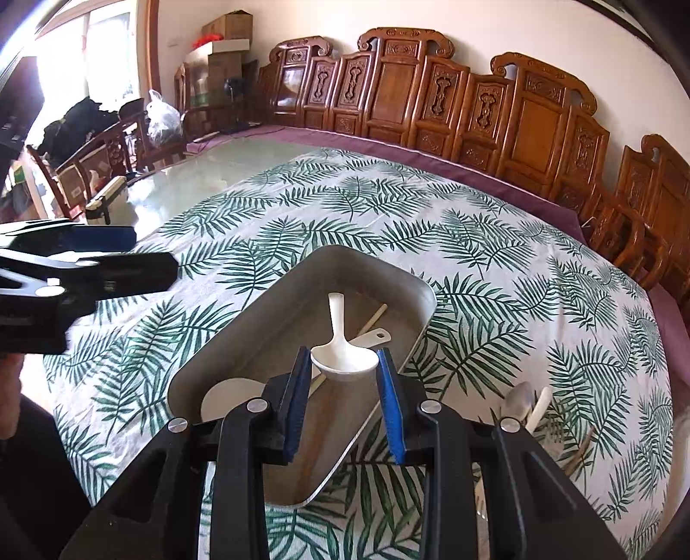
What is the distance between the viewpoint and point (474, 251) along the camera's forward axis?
0.352 m

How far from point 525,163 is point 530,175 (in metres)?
0.056

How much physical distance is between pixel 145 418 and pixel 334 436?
0.171 metres

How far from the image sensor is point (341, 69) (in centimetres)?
109.5

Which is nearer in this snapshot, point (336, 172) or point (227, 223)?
point (227, 223)

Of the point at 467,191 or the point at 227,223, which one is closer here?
the point at 227,223

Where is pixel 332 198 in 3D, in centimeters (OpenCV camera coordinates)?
(-1.9, -16.0, 44.1)

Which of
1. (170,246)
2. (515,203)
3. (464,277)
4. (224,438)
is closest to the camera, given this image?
(224,438)

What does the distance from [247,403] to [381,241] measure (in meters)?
0.308

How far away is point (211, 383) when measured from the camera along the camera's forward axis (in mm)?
182

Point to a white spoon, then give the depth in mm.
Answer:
(341, 349), 129 mm

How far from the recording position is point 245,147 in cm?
70.8

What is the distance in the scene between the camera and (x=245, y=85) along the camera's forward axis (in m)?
1.299

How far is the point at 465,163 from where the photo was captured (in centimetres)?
101.1

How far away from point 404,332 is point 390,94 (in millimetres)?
1303

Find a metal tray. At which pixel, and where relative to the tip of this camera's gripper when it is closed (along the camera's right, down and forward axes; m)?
(242, 318), offset (-0.080, -0.015, 0.066)

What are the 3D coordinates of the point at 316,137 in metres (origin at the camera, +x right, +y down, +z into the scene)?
(-0.138, -0.780, 1.181)

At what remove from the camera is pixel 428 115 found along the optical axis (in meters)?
1.001

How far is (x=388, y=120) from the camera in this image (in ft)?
3.655
